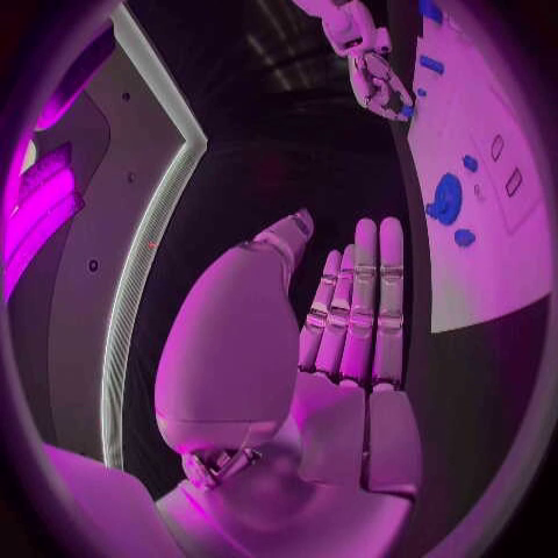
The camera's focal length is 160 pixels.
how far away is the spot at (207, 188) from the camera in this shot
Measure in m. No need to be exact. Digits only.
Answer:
1.14
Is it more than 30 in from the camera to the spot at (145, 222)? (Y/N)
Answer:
Y
